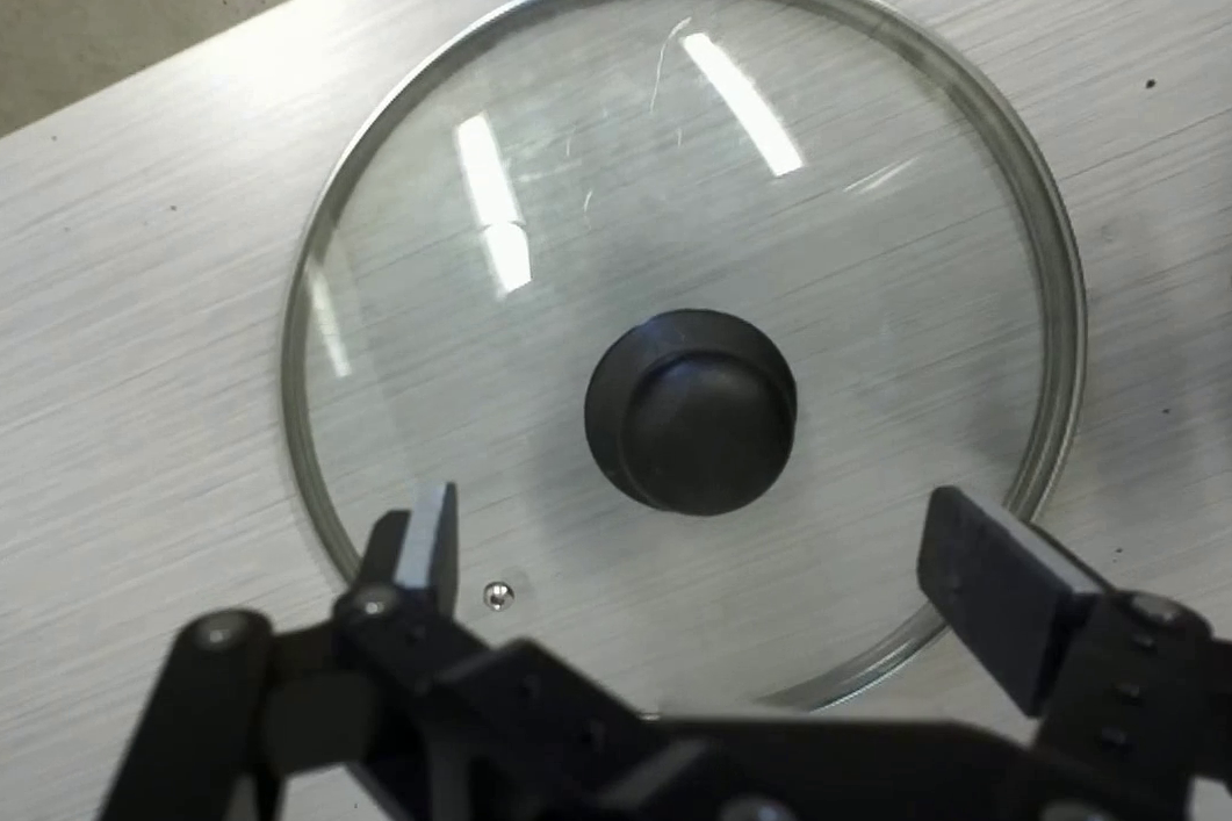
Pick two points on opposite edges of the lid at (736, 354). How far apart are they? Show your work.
Real span ≈ 25.0 cm
Edge pixels: (282, 354), (1082, 354)
Apparent span = 1082 - 282 = 800 px
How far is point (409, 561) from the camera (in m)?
0.128
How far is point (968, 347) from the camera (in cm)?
26.8
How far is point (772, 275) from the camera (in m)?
0.262
